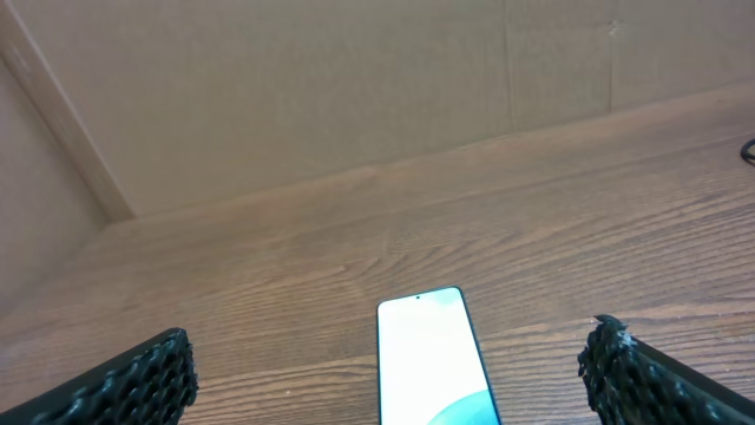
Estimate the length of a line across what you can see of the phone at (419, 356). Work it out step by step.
Real span ≈ 7.3 cm
Edge pixels: (379, 358), (481, 355)
Span in the image = √((481 - 379)² + (358 - 355)²) = 102 px
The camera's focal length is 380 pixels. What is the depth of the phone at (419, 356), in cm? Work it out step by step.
Depth = focal length × real span / span in the image = 380 × 7.3 / 102 = 27.2 cm
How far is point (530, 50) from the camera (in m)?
0.540
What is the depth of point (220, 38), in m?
0.540
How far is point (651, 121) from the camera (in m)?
0.517
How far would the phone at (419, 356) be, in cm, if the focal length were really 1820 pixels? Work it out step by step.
Depth = focal length × real span / span in the image = 1820 × 7.3 / 102 = 130.3 cm
